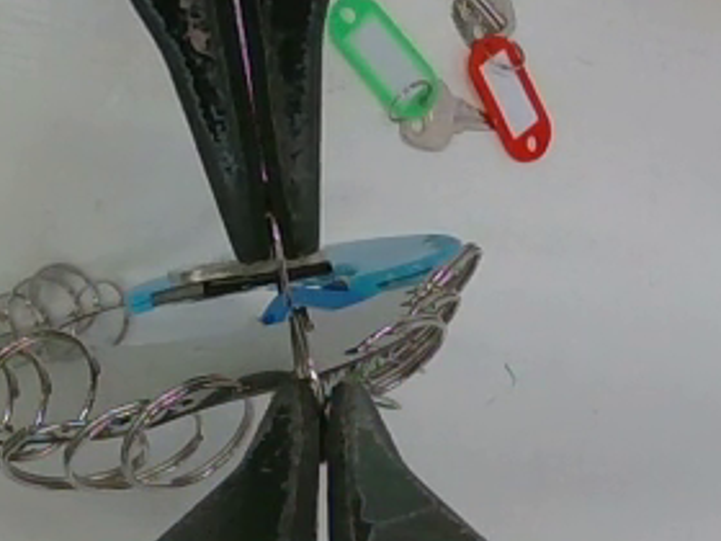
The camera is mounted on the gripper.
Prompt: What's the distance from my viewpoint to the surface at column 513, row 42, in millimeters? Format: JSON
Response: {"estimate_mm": 368}

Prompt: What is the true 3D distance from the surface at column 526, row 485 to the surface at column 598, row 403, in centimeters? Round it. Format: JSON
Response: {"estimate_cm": 4}

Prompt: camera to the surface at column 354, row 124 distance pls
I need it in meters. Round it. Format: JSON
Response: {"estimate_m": 0.34}

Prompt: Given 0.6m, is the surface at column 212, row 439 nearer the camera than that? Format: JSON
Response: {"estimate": true}

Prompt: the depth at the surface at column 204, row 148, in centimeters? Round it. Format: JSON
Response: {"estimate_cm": 13}

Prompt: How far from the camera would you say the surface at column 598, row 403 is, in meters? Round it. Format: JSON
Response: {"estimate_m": 0.38}

